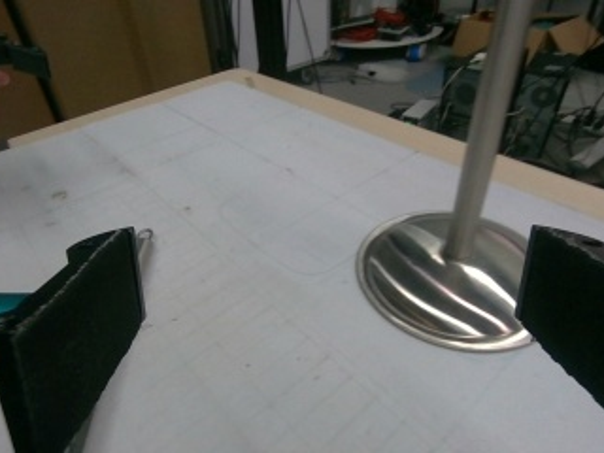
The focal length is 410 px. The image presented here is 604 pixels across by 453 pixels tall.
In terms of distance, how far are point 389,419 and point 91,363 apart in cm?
19.9

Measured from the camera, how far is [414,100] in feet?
7.333

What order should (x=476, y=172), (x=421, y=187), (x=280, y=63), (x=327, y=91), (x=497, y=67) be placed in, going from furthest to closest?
1. (x=327, y=91)
2. (x=280, y=63)
3. (x=421, y=187)
4. (x=476, y=172)
5. (x=497, y=67)

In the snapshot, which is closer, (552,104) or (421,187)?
(421,187)

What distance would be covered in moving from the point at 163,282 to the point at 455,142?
358mm

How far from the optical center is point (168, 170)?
0.468 m

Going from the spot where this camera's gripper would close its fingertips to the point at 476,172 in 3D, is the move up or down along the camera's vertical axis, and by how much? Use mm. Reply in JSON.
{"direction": "up", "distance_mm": 40}

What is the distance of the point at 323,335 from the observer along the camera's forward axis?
276 mm

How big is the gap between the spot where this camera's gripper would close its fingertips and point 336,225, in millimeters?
259

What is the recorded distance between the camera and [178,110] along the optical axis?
61.5cm

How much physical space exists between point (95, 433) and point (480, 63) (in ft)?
5.492

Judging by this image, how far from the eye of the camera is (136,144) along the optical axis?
528 mm

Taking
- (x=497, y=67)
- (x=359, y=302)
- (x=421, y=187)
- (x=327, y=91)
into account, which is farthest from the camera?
(x=327, y=91)

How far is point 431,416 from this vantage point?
0.752 feet

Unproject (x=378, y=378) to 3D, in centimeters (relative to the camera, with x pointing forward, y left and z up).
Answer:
(24.9, -4.6, -9.2)

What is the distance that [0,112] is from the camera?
1.620 m

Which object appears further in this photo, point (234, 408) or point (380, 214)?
point (380, 214)

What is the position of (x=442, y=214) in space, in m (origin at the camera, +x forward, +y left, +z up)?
(0.368, -0.124, 0.011)

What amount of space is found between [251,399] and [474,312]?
154mm

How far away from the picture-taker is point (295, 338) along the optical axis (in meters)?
0.275

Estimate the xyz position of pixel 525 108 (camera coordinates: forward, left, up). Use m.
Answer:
(1.573, -0.840, 0.445)

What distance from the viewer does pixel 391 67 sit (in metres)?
2.677

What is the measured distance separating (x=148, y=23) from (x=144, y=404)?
1.883 metres

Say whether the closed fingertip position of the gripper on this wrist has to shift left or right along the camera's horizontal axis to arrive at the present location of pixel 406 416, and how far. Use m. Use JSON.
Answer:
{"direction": "right", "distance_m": 0.054}

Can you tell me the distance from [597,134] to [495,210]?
5.630 feet

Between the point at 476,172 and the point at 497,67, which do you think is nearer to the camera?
the point at 497,67

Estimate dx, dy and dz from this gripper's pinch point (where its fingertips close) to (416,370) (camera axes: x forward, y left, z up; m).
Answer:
(0.139, -0.065, -0.081)
